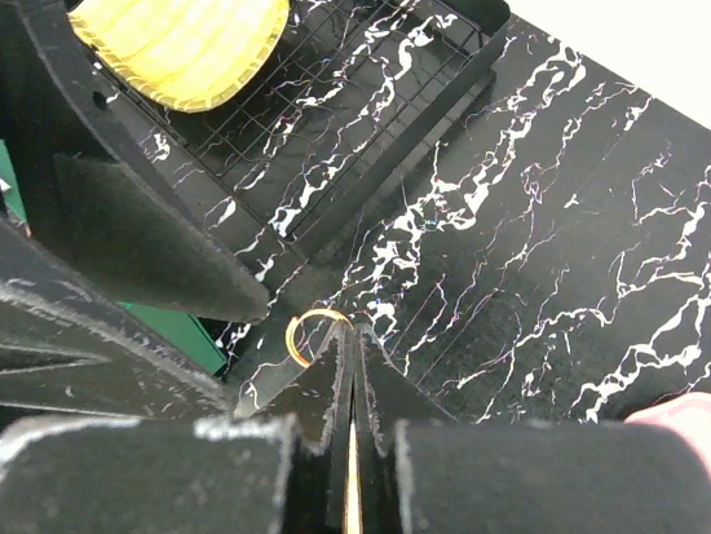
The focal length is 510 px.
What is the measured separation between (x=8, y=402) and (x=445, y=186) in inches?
15.91

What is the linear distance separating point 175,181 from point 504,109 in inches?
13.14

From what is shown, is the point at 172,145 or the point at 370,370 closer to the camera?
the point at 370,370

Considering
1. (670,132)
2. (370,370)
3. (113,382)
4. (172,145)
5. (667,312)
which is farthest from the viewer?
(172,145)

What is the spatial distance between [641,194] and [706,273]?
8.6 centimetres

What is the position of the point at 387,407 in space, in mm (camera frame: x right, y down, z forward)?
(5, 24, 86)

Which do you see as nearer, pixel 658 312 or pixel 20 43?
pixel 20 43

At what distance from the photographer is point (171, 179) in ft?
1.68

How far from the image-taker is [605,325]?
42.8 centimetres

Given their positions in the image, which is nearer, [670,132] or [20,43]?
[20,43]

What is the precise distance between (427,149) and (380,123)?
5.4 cm

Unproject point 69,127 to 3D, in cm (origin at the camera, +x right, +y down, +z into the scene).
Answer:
(-7.7, -3.8, 13.6)

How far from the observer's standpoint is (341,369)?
0.11 m

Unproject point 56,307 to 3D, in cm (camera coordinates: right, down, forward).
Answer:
(-6.3, 0.8, 10.5)

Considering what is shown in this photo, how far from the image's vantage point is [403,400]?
89 millimetres

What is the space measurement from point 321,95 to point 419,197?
0.15 meters

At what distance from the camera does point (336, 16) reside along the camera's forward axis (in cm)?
53.4

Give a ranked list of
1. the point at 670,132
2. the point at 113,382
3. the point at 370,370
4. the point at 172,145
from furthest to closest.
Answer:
the point at 172,145
the point at 670,132
the point at 113,382
the point at 370,370

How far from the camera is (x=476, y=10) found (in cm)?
46.9

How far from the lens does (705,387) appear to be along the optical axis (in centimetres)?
40.6

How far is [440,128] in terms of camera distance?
0.49 meters

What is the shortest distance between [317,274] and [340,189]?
0.281 ft

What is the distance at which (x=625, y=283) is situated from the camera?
0.43 m
